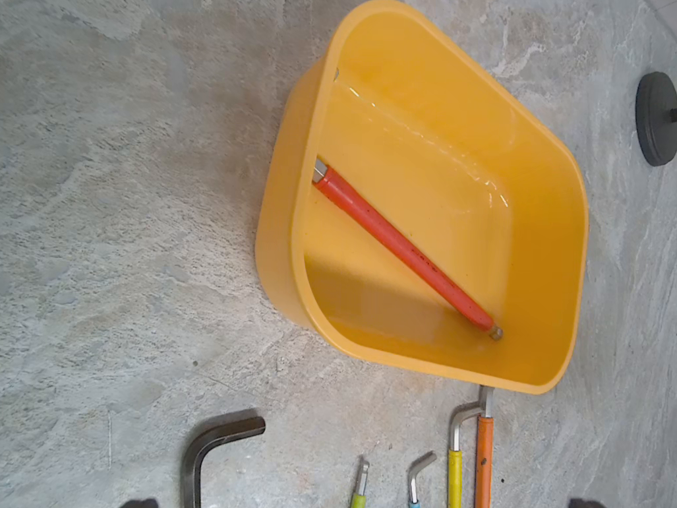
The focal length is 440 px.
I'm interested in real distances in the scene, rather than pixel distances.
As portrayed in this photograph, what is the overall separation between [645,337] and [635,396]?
0.07m

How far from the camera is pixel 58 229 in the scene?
0.613ft

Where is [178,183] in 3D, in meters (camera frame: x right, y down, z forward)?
(-0.075, -0.030, 0.214)

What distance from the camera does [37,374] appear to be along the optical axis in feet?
0.59

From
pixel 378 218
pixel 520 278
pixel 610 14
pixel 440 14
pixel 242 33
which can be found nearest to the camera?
pixel 242 33

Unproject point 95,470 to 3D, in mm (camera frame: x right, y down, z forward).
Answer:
(-102, 86, 190)

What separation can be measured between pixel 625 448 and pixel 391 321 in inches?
16.51

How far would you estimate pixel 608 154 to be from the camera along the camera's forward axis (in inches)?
19.09

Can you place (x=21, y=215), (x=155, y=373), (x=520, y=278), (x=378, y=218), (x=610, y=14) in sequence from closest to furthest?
(x=21, y=215)
(x=155, y=373)
(x=378, y=218)
(x=520, y=278)
(x=610, y=14)

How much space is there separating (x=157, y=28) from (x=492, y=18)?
0.27m

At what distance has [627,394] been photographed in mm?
508

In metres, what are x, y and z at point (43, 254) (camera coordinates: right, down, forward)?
(-0.117, 0.000, 0.183)

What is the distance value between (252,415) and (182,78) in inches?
6.31

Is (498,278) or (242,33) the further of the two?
(498,278)

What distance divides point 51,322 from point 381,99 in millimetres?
204

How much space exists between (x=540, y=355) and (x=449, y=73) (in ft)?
0.64

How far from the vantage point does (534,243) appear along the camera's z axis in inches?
13.56

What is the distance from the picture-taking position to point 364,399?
10.78 inches

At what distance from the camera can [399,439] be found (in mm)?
291

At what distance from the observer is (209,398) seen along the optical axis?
0.22 m

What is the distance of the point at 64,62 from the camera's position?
0.623 ft

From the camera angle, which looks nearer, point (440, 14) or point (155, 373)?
point (155, 373)

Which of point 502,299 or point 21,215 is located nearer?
point 21,215
